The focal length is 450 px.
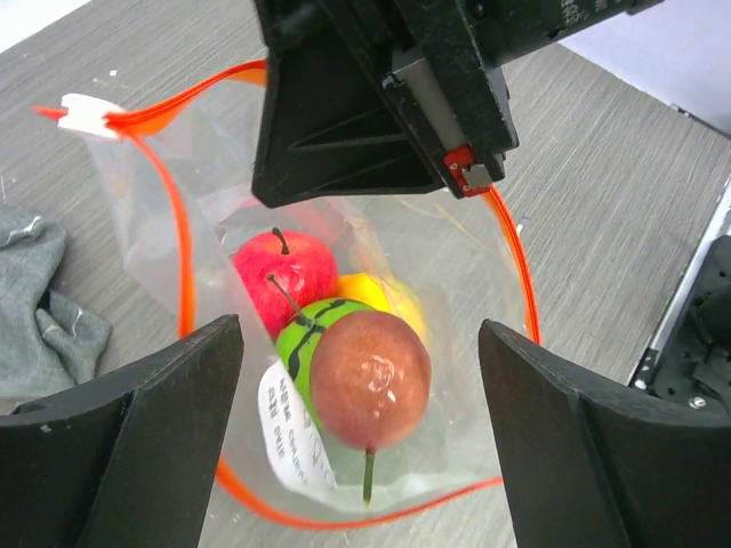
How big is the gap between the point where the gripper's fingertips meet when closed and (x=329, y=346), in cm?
4.8

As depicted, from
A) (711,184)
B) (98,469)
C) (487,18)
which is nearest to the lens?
(98,469)

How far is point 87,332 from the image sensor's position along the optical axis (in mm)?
353

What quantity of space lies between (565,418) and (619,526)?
19 millimetres

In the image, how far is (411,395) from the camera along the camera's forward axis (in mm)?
185

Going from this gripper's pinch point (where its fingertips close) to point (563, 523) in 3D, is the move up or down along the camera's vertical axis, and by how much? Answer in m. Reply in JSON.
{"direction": "down", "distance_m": 0.031}

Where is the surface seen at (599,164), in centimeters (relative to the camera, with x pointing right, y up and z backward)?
(25.2, 12.0, -48.0)

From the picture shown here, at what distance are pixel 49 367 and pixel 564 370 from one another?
0.347m

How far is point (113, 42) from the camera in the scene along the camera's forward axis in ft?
1.606

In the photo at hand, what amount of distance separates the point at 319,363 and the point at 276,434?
33 millimetres

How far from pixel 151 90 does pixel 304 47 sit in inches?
16.90

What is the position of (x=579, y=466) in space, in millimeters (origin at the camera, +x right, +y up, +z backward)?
(38, -34, -79)

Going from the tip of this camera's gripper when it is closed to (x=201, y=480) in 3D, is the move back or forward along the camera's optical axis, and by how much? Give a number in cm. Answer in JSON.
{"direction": "back", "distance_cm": 3.8}

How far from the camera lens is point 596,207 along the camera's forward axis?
1.503 ft

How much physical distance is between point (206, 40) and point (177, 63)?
0.045 meters

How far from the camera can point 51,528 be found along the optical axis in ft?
0.207

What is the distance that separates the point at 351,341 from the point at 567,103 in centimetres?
46.1

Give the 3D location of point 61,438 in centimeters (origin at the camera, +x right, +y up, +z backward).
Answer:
(-4.1, -2.2, -6.0)

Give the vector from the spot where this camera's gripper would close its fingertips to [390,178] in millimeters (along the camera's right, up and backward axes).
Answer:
(11, 51, -6)

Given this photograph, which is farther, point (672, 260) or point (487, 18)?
point (672, 260)

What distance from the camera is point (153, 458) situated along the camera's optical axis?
0.087 metres

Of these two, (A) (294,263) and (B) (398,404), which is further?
(A) (294,263)

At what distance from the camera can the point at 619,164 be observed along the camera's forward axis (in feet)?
1.585

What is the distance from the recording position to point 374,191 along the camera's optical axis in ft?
0.525

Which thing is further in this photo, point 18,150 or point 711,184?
point 711,184

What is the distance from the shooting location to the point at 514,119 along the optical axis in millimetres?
496

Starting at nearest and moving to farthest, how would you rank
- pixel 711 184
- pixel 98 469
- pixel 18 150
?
pixel 98 469 → pixel 18 150 → pixel 711 184
